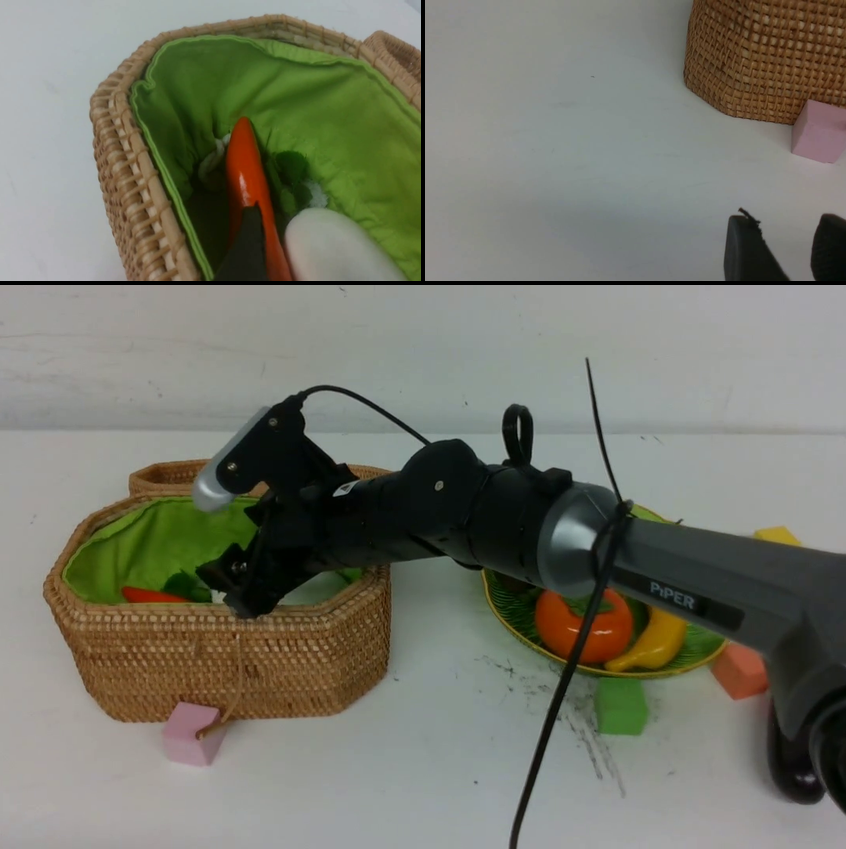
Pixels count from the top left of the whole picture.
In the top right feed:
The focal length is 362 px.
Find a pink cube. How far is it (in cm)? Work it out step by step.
Position in the image: (822, 131)
Opposite edges: (814, 160), (830, 105)
Apparent span = √((830 - 814)² + (160 - 105)²) = 57 px
Real span ≈ 4.6 cm
Distance = focal length × real span / apparent span = 362 × 4.6 / 57 = 29.2 cm
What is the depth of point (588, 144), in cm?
28.5
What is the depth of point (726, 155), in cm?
29.4
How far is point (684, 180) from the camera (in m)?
0.270
